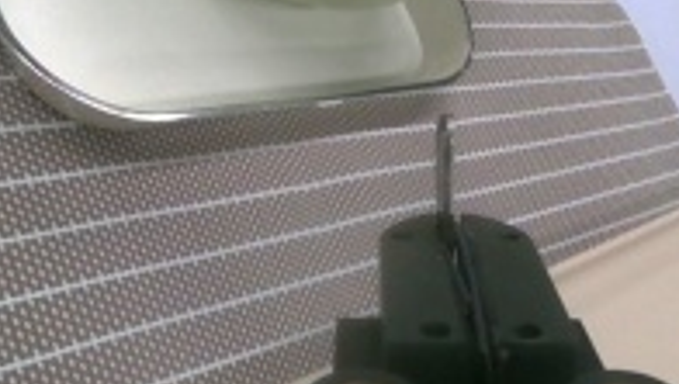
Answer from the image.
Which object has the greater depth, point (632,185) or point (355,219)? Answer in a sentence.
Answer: Point (632,185), it's more distant.
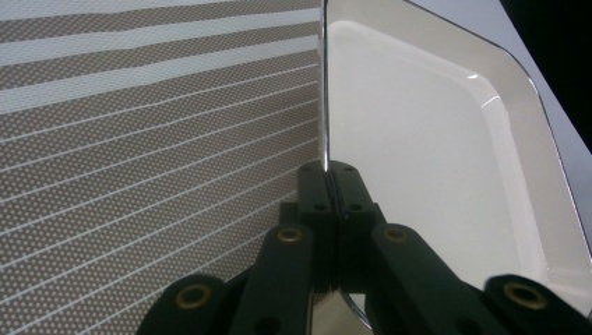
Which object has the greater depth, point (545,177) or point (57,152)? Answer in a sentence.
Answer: Point (545,177), it's more distant.
